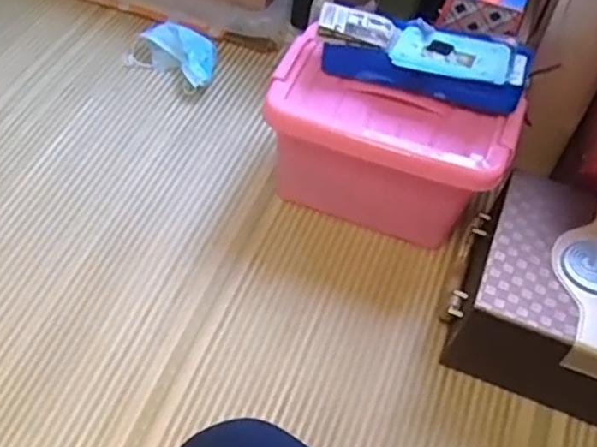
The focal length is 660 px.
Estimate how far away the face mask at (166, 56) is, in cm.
93.9
